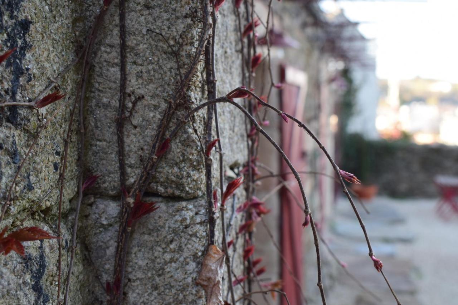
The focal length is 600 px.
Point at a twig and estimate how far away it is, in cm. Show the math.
Position in the image: (220, 178)
Edge pixels: (214, 9), (232, 302)
Size in pixels = sqrt((232 - 214)**2 + (302 - 9)**2) = 294 px
Physical size ~ 36.0 cm
Depth = focal length * physical size / size in pixels = 600 * 36.0 / 294 = 73.5 cm
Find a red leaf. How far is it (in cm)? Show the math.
Position in the image: (30, 234)
Edge pixels: (8, 235), (58, 237)
Size in pixels = sqrt((58 - 8)**2 + (237 - 235)**2) = 50 px
Physical size ~ 4.9 cm
Depth = focal length * physical size / size in pixels = 600 * 4.9 / 50 = 58.8 cm
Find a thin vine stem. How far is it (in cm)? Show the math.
Position in the image: (282, 156)
Edge pixels: (218, 97), (325, 304)
Size in pixels = sqrt((325 - 218)**2 + (304 - 97)**2) = 233 px
Physical size ~ 24.8 cm
Depth = focal length * physical size / size in pixels = 600 * 24.8 / 233 = 63.9 cm
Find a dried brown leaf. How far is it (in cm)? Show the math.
Position in the image: (212, 275)
Edge pixels: (212, 304), (213, 244)
Size in pixels = sqrt((213 - 212)**2 + (304 - 244)**2) = 60 px
Physical size ~ 7.1 cm
Depth = focal length * physical size / size in pixels = 600 * 7.1 / 60 = 71.0 cm
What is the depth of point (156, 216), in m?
0.71
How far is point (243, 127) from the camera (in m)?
0.88
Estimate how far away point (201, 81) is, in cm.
71.2
